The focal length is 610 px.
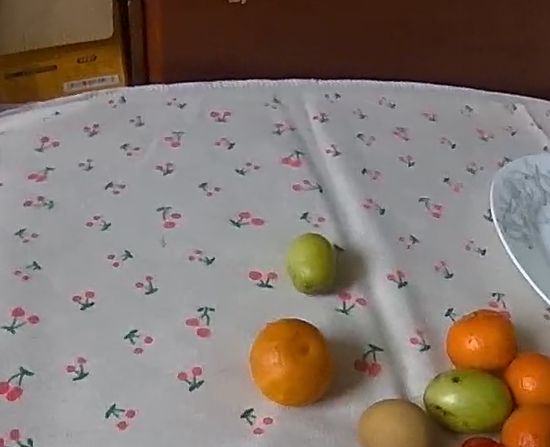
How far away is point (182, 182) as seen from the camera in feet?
1.17

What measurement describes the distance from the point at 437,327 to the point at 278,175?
0.14m

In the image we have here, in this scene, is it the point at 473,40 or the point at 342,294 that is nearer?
the point at 342,294

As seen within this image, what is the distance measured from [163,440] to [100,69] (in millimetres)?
448

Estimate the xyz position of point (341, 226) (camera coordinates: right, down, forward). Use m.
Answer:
(0.037, 0.001, 0.338)

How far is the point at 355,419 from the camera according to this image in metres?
0.24

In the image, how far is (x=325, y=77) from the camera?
47.2cm

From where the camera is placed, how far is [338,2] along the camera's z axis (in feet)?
1.42

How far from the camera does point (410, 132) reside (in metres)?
0.42

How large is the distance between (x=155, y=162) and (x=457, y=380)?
0.741 feet

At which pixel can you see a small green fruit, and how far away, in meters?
(310, 264), 0.287 meters

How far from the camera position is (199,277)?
29.6 cm

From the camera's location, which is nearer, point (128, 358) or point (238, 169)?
point (128, 358)

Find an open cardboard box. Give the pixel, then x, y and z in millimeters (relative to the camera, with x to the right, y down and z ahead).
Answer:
(49, 24), at (-202, -196, 522)

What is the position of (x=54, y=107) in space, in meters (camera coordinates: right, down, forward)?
(-0.154, -0.089, 0.412)

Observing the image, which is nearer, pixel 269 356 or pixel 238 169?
pixel 269 356

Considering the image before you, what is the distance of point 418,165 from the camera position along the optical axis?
39.4cm

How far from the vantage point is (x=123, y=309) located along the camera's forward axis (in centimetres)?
27.5

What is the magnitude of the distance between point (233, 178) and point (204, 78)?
0.13 meters

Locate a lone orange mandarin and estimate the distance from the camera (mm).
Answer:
(290, 363), 230 mm

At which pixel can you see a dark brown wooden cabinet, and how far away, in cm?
[365,0], 43.3 cm
